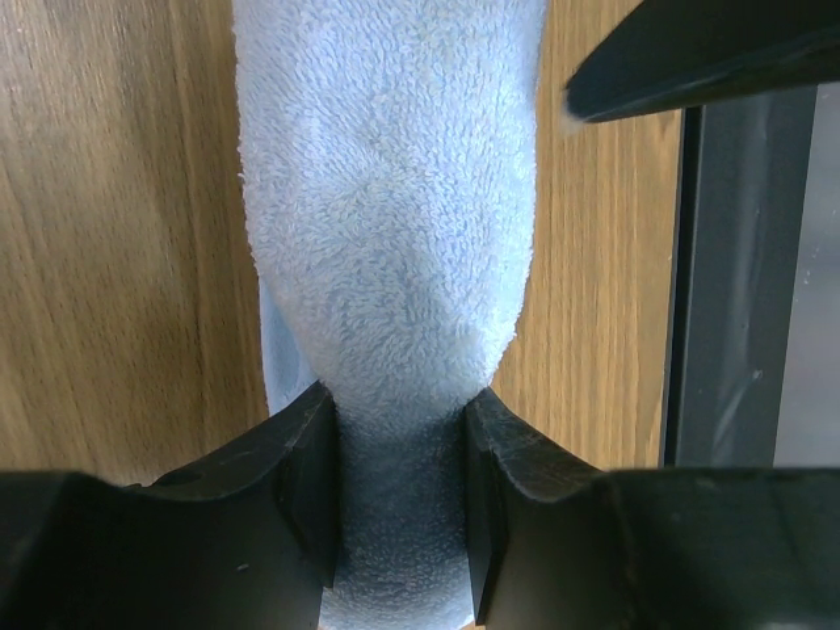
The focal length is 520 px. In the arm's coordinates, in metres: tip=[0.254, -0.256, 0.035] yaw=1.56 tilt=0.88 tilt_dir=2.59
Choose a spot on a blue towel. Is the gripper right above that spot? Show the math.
Blue towel: at (395, 197)
Going straight down, the gripper lands at: (364, 360)
Offset right in the picture ≈ -0.021 m (as if seen from straight overhead; perspective puts the point's pixel right of the landing spot)
Offset up in the picture ≈ 0.048 m
Picture right, in the arm's axes = (cos(yaw), sin(yaw)) = (cos(1.56), sin(1.56)) = (0.011, 1.000)
Picture up, in the arm's axes = (-sin(yaw), cos(yaw)) = (-1.000, 0.011)
Move = offset right × picture right + offset up × picture up = -0.021 × (0.011, 1.000) + 0.048 × (-1.000, 0.011) = (-0.048, -0.020) m
Target = tip + move = (0.254, -0.256) + (-0.048, -0.020) = (0.206, -0.276) m
Distance to move = √((-0.048)² + (-0.020)²) = 0.052 m
Lined up (within 0.02 m)? 0.052 ≥ 0.02, so no
